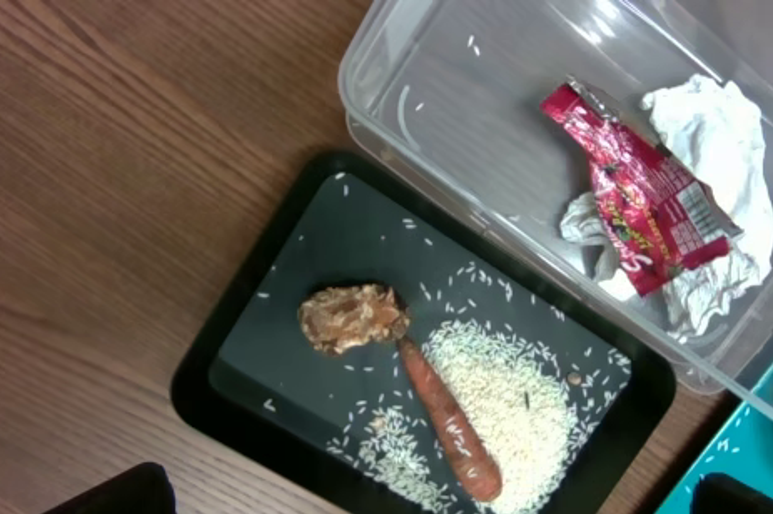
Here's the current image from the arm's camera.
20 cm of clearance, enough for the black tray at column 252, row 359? nope
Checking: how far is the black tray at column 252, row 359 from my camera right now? Its depth is about 35.2 cm.
